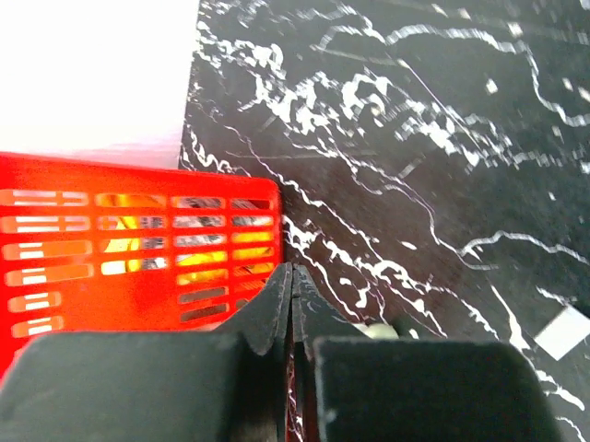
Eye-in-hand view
Input: please estimate depth for pixel [182, 33]
Reply in plain English.
Output: In this image, the depth of pixel [182, 33] is roughly 46.9 centimetres.
Input: Relative to pixel [326, 110], how far back does pixel [219, 102] sit? Reply in plain English.
Output: The depth of pixel [219, 102] minus the depth of pixel [326, 110] comes out to 14.6 centimetres.
Input: Compute the depth of pixel [358, 106] in camera coordinates. Reply in plain English.
Output: The camera depth at pixel [358, 106] is 25.9 centimetres.
Input: Depth of pixel [272, 315] from the viewer? Reply in plain English.
Output: Pixel [272, 315] has a depth from the camera of 9.1 centimetres.
Input: how far away is pixel [166, 101] from the camera in this shot
Reply in plain English.
Output: In this image, the depth of pixel [166, 101] is roughly 50.4 centimetres.
Input: Checking: how far is pixel [558, 66] from my camera right now? Reply in plain English.
Output: Pixel [558, 66] lies at roughly 16.1 centimetres from the camera.
